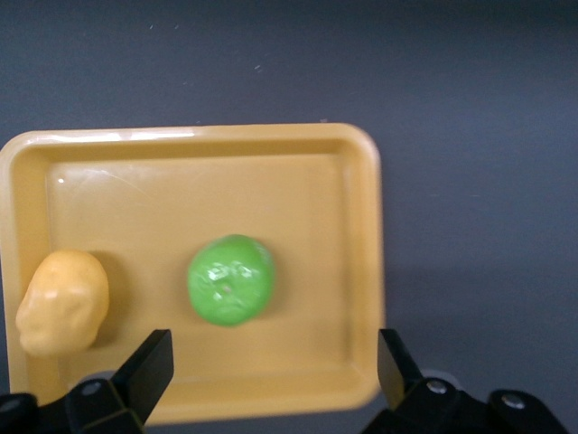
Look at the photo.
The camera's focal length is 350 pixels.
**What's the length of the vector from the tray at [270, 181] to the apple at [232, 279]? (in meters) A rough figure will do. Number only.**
0.11

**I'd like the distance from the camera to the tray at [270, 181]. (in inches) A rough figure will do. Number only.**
13

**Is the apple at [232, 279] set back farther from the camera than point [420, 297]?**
No

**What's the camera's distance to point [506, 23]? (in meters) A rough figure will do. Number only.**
0.35

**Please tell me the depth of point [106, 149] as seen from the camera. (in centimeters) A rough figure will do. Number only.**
31

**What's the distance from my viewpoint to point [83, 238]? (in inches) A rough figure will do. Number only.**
13

